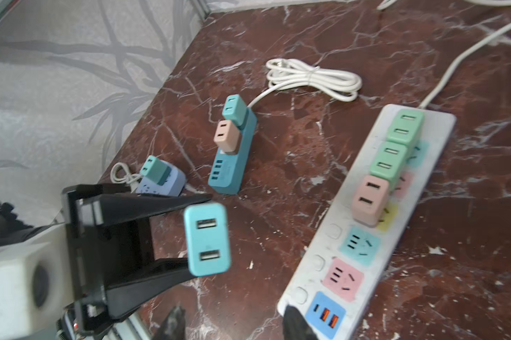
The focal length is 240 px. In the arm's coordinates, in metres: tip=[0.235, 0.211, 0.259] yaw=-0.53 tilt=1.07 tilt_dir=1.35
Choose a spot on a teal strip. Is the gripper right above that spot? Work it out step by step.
Teal strip: at (233, 160)
Going straight down, the gripper lands at: (326, 323)
Offset right in the image ≈ -0.111 m
Offset up in the image ≈ 0.237 m
Image right, in the arm's axes = (cos(yaw), sin(yaw)) = (cos(-0.53), sin(-0.53)) = (0.863, -0.506)
Image up, in the arm's axes = (-sin(yaw), cos(yaw)) = (0.506, 0.863)
Move = offset right * image right + offset up * image up = -0.111 * (0.863, -0.506) + 0.237 * (0.506, 0.863) = (0.024, 0.261) m
Target = tip + move = (0.235, 0.211) + (0.024, 0.261) = (0.259, 0.472) m
Distance to move = sqrt(0.024^2 + 0.261^2) = 0.262 m
Lined up (within 0.02 m)? 0.262 >= 0.02, so no
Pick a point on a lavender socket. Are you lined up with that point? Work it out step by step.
Lavender socket: at (159, 179)
Going straight down, the gripper lands at: (326, 323)
Offset right in the image ≈ -0.269 m
Offset up in the image ≈ 0.238 m
Image right, in the arm's axes = (cos(yaw), sin(yaw)) = (cos(-0.53), sin(-0.53)) = (0.863, -0.506)
Image up, in the arm's axes = (-sin(yaw), cos(yaw)) = (0.506, 0.863)
Move = offset right * image right + offset up * image up = -0.269 * (0.863, -0.506) + 0.238 * (0.506, 0.863) = (-0.112, 0.342) m
Target = tip + move = (0.235, 0.211) + (-0.112, 0.342) = (0.123, 0.553) m
Distance to move = sqrt((-0.112)^2 + 0.342^2) = 0.360 m
Lined up (within 0.02 m)? 0.360 >= 0.02, so no
